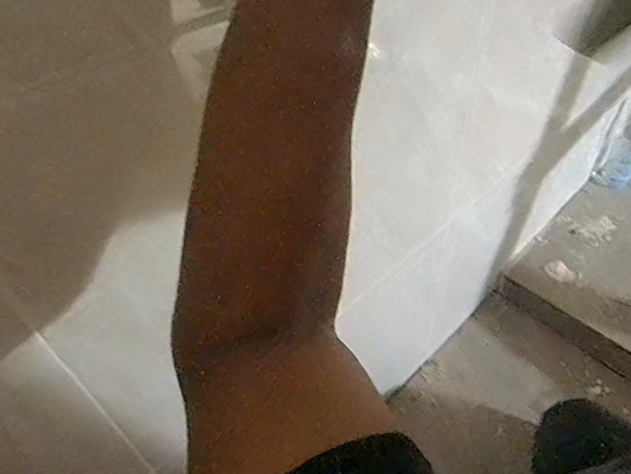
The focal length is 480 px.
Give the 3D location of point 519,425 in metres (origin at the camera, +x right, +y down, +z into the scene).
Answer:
(0.389, 0.359, 0.897)

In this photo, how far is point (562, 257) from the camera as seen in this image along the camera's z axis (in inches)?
42.21

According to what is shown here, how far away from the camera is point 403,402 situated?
36.28 inches

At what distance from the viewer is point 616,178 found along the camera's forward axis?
1218 millimetres

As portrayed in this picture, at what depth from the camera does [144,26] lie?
0.909ft

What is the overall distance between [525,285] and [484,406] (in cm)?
27.4

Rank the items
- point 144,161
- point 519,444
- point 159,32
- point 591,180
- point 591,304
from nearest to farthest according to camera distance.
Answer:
point 159,32, point 144,161, point 519,444, point 591,304, point 591,180

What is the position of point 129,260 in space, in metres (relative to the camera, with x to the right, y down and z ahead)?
(-0.132, 0.017, 0.358)

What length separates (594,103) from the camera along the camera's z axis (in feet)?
3.816

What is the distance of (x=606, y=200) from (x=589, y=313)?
369 mm

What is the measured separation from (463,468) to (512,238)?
1.606 ft

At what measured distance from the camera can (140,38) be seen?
0.917 feet

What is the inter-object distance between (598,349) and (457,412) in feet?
1.107

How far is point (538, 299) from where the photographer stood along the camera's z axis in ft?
3.334

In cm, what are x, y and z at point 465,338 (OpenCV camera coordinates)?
(32.5, 21.9, 102.7)

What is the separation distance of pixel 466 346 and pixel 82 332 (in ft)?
2.748

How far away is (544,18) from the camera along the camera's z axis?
58.6 centimetres

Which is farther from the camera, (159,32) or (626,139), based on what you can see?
(626,139)

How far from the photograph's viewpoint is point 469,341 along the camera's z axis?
40.29 inches

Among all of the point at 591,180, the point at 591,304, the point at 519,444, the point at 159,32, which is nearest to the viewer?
the point at 159,32

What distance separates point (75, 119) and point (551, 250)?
3.463 ft

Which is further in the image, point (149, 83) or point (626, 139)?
point (626, 139)
